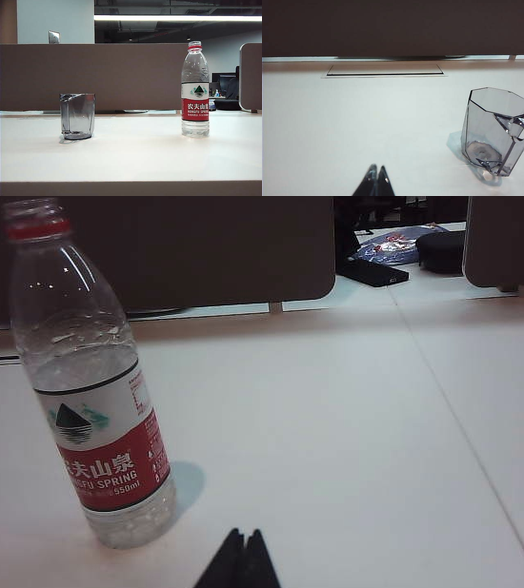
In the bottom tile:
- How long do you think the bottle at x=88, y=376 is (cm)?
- About 22.4 cm, I think.
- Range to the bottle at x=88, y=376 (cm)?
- It's about 24.3 cm away.
